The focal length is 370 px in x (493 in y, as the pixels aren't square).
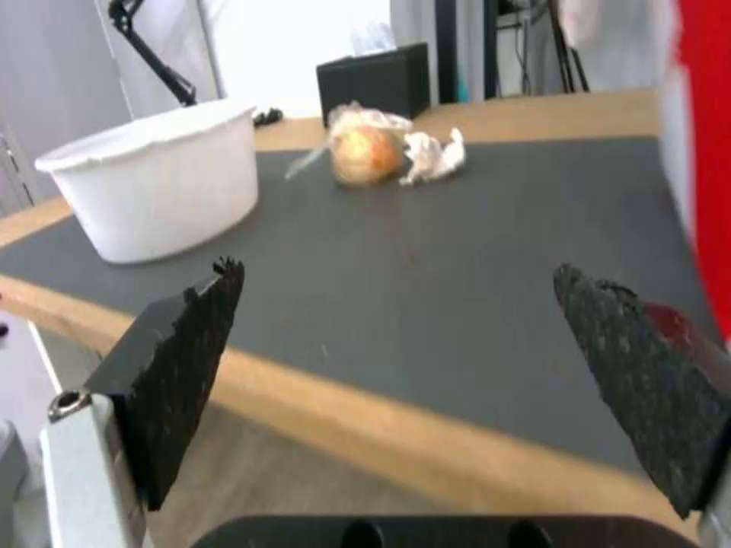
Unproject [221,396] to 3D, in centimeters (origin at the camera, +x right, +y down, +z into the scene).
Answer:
(-9.8, 6.2, 25.1)

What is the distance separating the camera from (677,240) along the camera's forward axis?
0.269 m

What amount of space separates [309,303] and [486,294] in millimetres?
132

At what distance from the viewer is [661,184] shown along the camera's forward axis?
0.339 m

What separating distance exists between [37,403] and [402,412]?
1185 millimetres

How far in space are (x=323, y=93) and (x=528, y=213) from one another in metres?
0.561

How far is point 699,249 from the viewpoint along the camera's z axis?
17.8 cm

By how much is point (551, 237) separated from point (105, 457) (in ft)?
1.029

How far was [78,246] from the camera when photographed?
46.9cm

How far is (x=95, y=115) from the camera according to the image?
1.129m

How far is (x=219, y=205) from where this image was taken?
401mm

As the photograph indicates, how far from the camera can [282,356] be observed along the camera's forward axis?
0.249 m

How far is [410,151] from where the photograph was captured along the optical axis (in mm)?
464

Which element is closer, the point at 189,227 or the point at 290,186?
the point at 189,227

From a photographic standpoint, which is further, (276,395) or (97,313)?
(97,313)

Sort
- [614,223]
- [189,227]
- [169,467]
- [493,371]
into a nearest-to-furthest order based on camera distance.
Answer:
[169,467] < [493,371] < [614,223] < [189,227]

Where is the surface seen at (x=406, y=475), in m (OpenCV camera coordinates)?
(0.020, 0.076, 0.188)

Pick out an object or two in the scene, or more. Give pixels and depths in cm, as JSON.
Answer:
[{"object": "takeout bag", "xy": [700, 153], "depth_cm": 16.5}, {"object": "white round bowl", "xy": [157, 186], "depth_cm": 35.4}, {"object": "crumpled tissue", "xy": [435, 154], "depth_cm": 42.4}, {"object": "black tissue box", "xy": [373, 80], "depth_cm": 71.5}]
